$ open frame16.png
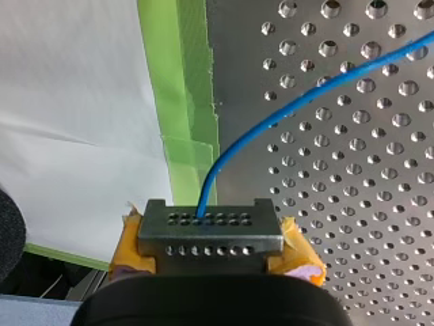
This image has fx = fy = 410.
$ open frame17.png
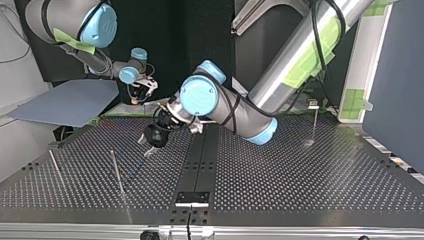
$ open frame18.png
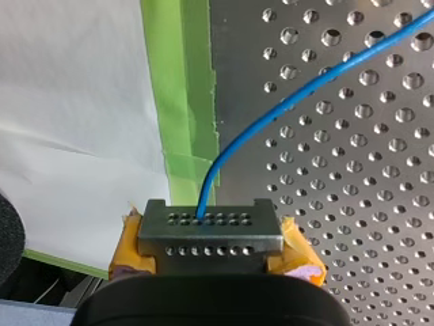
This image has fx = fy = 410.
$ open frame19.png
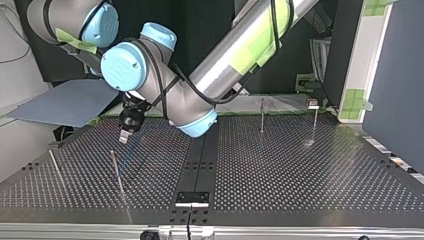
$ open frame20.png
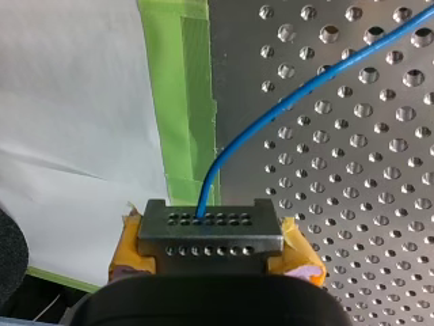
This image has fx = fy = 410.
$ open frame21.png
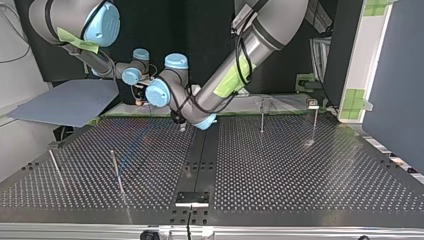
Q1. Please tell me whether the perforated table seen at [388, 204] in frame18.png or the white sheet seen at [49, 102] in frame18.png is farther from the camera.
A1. The white sheet.

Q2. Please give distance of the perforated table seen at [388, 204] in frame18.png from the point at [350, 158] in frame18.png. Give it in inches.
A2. Approx. 1.7 inches.

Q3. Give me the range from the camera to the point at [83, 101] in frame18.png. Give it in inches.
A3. Approx. 12.0 inches.

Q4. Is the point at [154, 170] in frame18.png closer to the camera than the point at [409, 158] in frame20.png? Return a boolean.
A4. False

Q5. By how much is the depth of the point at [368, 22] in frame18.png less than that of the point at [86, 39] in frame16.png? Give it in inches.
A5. 2.8 inches.

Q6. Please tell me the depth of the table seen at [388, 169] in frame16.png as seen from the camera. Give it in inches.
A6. Approx. 9.9 inches.

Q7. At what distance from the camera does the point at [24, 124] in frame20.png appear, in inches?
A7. Approx. 13.9 inches.

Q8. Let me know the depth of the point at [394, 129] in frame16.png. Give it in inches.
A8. Approx. 9.1 inches.

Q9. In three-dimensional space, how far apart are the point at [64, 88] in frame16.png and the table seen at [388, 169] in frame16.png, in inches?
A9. Approx. 9.2 inches.

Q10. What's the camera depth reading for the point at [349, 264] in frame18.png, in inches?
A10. Approx. 12.4 inches.

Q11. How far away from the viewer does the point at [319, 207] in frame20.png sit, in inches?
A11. Approx. 11.0 inches.

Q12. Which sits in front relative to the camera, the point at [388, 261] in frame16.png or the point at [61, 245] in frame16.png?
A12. The point at [388, 261] in frame16.png.

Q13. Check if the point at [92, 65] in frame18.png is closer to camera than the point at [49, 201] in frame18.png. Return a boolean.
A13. True

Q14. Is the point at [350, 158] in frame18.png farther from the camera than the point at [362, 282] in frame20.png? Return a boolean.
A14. False

